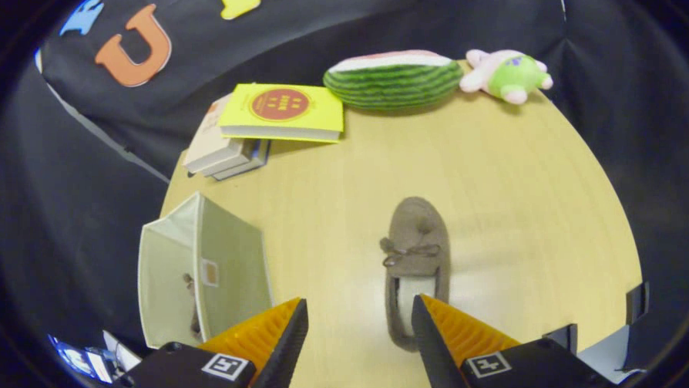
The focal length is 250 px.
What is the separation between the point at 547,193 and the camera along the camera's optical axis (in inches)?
12.20

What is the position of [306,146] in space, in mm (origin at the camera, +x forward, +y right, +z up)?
(560, -88, 124)

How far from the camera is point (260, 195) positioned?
0.53 metres

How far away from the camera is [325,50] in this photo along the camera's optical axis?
0.58 metres

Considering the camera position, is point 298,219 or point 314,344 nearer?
point 314,344

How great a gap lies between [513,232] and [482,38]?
68.5 cm

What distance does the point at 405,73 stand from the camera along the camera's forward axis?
0.40 m

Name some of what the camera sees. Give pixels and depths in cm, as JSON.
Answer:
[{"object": "brown moccasin shoe", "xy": [413, 257], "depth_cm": 28.5}, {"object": "pink-and-green plush toy", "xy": [507, 75], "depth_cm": 34.5}, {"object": "pale fabric storage box", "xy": [205, 274], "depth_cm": 27.2}, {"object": "yellow book", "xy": [280, 110], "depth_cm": 49.5}, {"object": "wooden table", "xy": [522, 196], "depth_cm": 32.6}, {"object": "watermelon-slice toy", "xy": [394, 79], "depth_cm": 40.9}]

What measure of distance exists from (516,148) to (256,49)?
0.70 meters

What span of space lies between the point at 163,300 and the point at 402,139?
594 mm

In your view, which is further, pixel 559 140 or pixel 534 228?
pixel 559 140

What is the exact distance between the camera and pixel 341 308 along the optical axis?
34.1cm

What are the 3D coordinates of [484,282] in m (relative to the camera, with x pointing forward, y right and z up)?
(0.286, 0.194, -0.142)

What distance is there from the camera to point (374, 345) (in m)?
0.29

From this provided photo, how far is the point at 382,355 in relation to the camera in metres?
0.28

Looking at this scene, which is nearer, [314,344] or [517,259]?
[517,259]

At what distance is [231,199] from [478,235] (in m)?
0.53

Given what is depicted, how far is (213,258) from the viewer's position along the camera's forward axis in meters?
0.30
